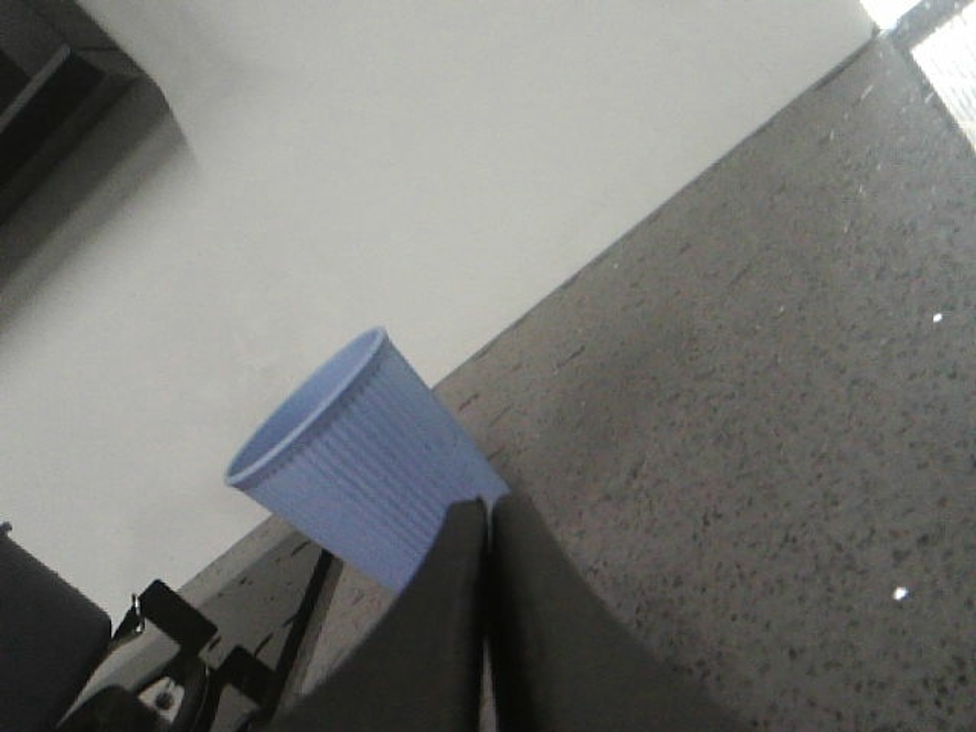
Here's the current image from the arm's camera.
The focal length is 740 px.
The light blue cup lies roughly fifteen centimetres from the fingertips.
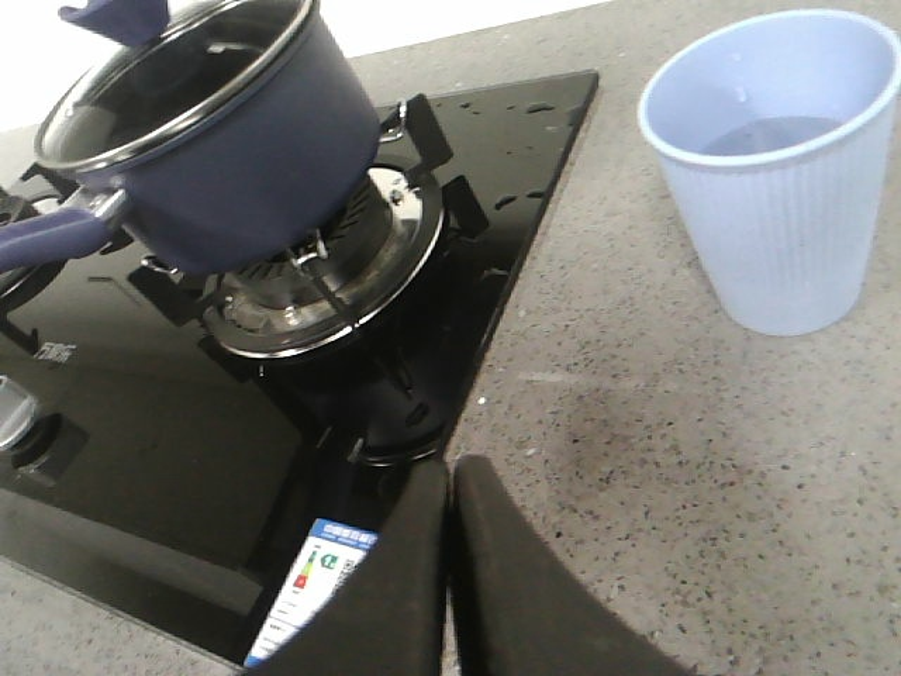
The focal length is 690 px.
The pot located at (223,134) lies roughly twenty-six centimetres from the fingertips.
